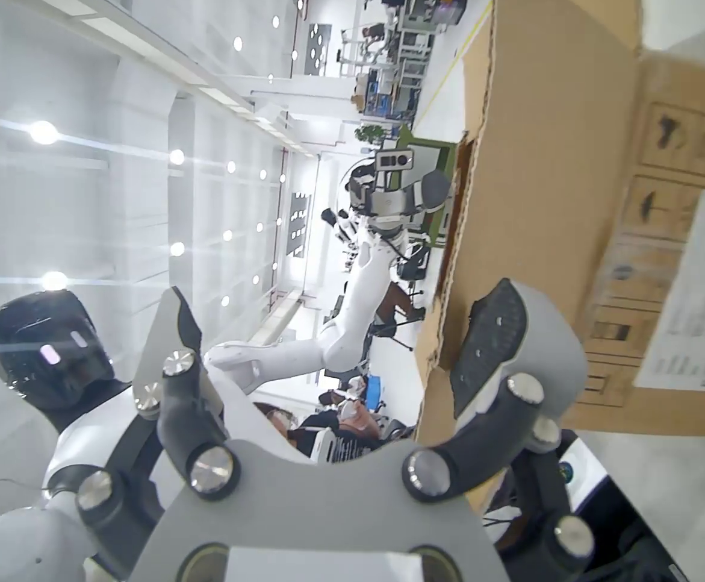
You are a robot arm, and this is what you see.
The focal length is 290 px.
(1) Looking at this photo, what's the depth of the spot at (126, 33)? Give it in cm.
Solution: 256.1 centimetres.
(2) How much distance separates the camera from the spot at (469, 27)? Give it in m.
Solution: 3.184 metres.
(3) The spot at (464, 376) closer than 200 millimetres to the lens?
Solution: Yes.
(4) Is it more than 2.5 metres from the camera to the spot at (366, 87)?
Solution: Yes.
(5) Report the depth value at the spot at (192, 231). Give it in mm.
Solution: 4776 millimetres.
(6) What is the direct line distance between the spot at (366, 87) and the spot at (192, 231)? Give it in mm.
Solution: 4358 millimetres.
